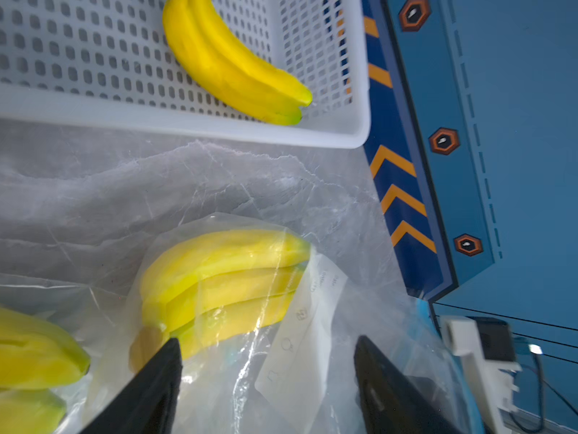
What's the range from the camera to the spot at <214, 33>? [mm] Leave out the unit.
213
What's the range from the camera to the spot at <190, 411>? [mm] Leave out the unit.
227
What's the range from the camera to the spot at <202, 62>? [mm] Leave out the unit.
215
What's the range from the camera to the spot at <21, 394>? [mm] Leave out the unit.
131
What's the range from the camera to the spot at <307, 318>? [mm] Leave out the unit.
211
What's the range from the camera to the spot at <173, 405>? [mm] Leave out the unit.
85
